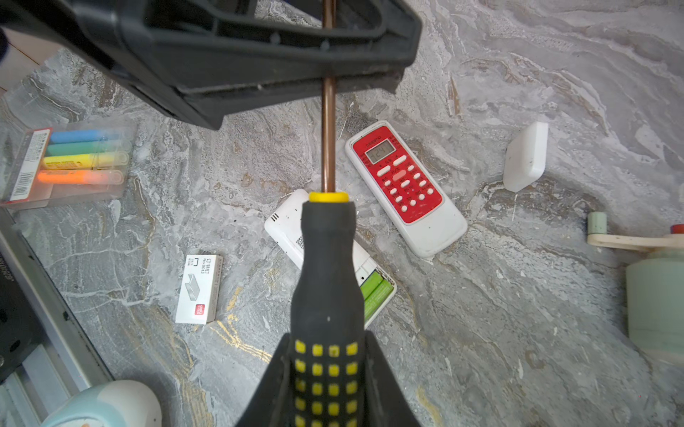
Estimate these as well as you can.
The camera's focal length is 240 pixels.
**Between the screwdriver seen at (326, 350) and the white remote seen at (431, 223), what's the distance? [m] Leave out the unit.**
0.176

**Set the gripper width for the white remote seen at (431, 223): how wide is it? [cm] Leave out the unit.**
5.4

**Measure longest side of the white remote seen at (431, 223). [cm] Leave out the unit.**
13.3

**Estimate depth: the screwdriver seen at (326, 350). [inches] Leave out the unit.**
2.7

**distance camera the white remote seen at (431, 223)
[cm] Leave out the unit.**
21.5

